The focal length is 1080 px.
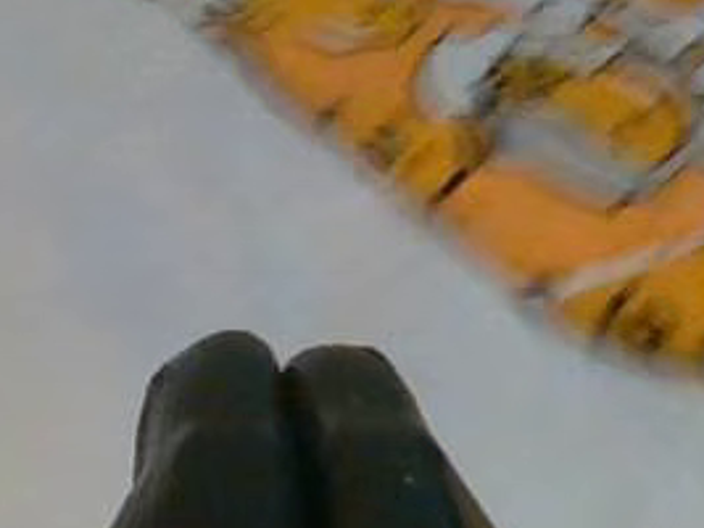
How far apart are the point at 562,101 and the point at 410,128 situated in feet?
0.32

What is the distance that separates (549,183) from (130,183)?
0.20m

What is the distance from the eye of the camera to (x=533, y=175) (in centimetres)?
54.6

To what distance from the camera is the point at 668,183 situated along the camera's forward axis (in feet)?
1.81

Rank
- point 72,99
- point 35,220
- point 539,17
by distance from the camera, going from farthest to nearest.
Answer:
1. point 539,17
2. point 72,99
3. point 35,220

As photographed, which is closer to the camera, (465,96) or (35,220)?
(35,220)

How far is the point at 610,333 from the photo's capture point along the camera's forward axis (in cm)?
45.6

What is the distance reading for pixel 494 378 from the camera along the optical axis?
424 mm

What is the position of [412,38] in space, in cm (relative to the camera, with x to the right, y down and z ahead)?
(3.6, -13.9, 68.7)

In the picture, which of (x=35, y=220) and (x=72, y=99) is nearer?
(x=35, y=220)

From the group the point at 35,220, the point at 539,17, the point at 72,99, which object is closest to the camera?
the point at 35,220

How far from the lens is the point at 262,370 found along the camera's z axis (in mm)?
89

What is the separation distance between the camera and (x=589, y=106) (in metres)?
0.62

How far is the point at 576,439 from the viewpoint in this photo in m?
0.40

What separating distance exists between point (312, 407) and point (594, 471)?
0.32m

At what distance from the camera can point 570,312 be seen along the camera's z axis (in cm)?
46.0

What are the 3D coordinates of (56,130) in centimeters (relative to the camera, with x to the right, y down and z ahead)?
(-15.3, -6.9, 55.0)

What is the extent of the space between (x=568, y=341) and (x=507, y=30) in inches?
12.49

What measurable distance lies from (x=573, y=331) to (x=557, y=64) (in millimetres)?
259

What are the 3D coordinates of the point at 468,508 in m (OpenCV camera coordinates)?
(0.008, 0.017, 0.075)

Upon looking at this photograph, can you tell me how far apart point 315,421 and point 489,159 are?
484 mm

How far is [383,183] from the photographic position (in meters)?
0.54

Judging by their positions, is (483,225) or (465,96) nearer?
(483,225)
